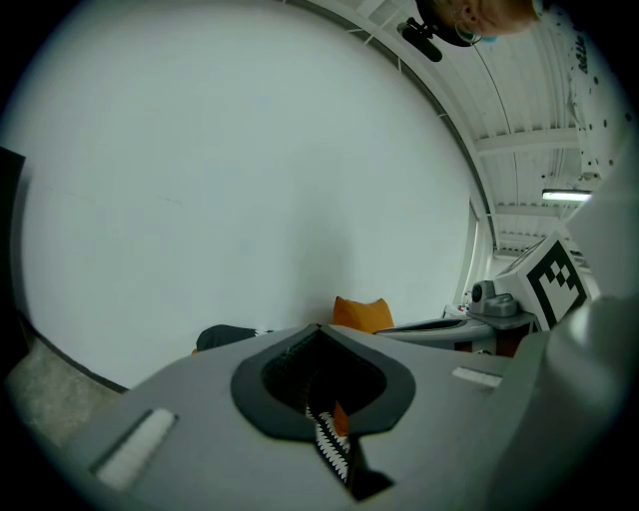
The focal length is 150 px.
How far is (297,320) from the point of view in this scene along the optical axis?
546mm

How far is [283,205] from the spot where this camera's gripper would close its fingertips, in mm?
448

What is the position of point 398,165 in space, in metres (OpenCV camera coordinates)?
(0.451, -0.489, 0.712)

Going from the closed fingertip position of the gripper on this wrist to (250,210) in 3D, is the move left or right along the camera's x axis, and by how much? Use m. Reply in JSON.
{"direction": "left", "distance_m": 0.221}

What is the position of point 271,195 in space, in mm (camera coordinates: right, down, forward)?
(-153, -188, 463)

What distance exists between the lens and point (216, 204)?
0.39 metres

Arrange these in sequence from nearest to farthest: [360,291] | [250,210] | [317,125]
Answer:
[250,210] → [317,125] → [360,291]

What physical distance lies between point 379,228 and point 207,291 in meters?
0.74

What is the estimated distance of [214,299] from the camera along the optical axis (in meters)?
0.41

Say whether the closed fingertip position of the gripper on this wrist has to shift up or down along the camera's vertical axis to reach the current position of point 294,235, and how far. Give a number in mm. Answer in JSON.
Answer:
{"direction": "up", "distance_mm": 114}

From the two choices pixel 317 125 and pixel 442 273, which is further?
pixel 442 273

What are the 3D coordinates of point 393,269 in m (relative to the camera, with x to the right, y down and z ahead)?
(0.410, 0.094, 0.761)

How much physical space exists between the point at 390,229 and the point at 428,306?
83.6cm

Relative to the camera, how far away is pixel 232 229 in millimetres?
422

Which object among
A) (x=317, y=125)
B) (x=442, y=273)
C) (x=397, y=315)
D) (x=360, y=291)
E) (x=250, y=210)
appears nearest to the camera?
(x=250, y=210)

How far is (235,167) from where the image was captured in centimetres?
40.2

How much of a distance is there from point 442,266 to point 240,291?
1.44m

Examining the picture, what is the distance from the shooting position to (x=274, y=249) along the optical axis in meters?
0.49

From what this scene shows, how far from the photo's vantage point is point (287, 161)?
1.541ft

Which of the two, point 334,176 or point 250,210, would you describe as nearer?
point 250,210

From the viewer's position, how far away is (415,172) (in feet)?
2.58

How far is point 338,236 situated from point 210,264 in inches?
18.30

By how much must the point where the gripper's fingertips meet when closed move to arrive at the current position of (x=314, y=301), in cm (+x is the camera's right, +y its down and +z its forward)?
(-2.4, 14.0, 46.1)

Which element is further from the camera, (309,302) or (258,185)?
(309,302)

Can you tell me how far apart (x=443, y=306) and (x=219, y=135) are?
2.01 m

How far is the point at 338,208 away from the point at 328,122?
380 millimetres

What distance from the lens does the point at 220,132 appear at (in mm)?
359
